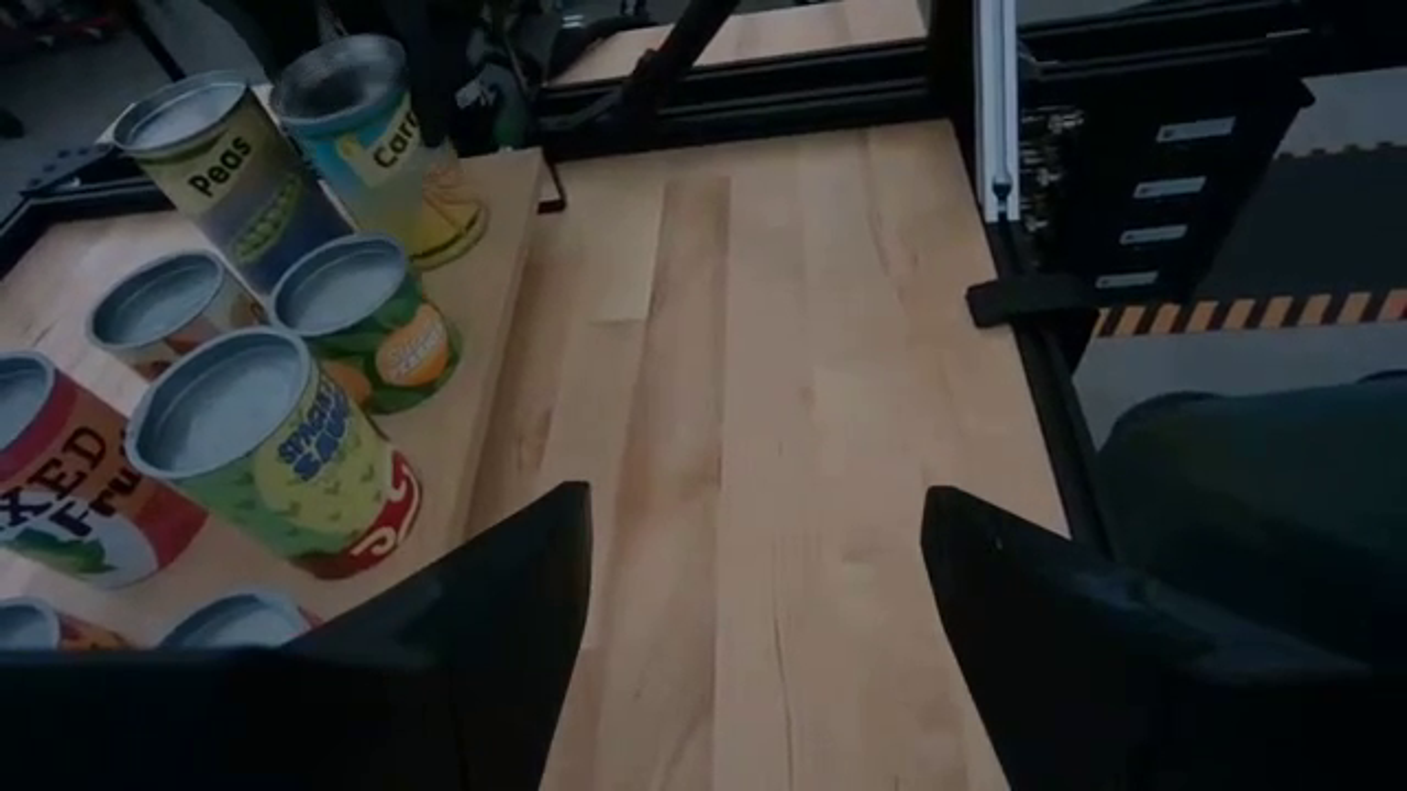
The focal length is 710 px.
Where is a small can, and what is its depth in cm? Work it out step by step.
Position in the image: (348, 304)
Endpoints: (308, 255), (438, 385)
Span in pixels = √((438 − 308)² + (385 − 255)²) = 184 px
Actual span ≈ 8.3 cm
Distance from the camera = focal length × actual span ÷ span in pixels = 710 × 8.3 ÷ 184 = 32.0 cm
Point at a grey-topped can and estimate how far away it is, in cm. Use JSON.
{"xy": [179, 304], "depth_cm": 33.3}
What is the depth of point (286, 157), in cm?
37.1
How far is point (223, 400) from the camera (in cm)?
25.3
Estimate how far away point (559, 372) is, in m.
0.405
